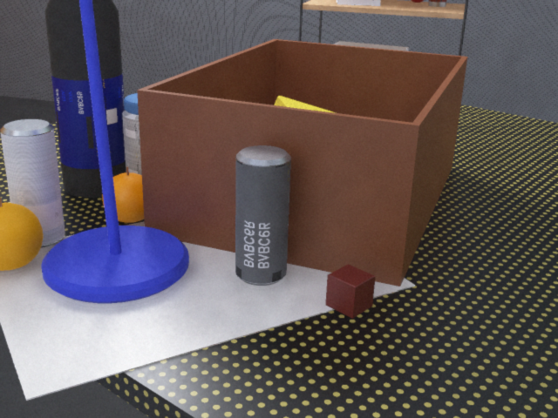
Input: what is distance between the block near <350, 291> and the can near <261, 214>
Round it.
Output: roughly 11 cm
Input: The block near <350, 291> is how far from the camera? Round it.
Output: roughly 61 cm
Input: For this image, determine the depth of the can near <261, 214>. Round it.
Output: roughly 63 cm
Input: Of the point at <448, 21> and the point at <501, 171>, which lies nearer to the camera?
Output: the point at <501, 171>
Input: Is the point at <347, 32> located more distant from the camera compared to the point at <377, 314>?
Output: yes
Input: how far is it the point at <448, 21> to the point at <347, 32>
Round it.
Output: roughly 55 cm
